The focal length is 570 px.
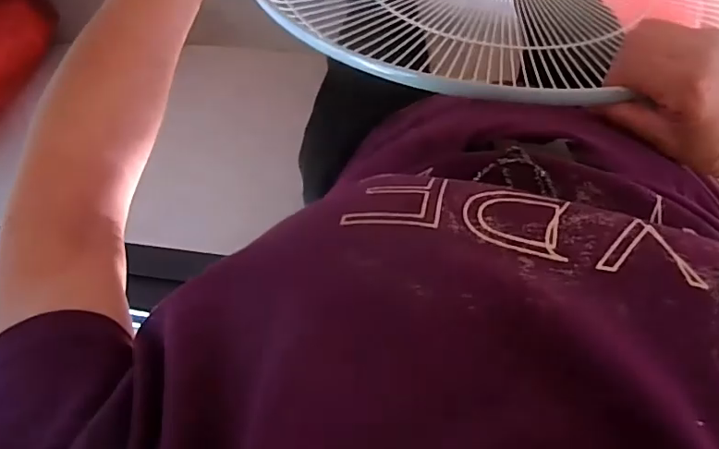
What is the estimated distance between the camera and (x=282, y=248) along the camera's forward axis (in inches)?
7.68

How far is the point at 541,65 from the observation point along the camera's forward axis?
0.38m

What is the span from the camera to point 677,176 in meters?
0.28

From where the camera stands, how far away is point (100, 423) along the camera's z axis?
0.539 ft

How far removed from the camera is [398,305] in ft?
0.54

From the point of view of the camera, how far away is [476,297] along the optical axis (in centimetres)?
16.3

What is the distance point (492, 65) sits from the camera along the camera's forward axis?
380 mm

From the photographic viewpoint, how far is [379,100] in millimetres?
504
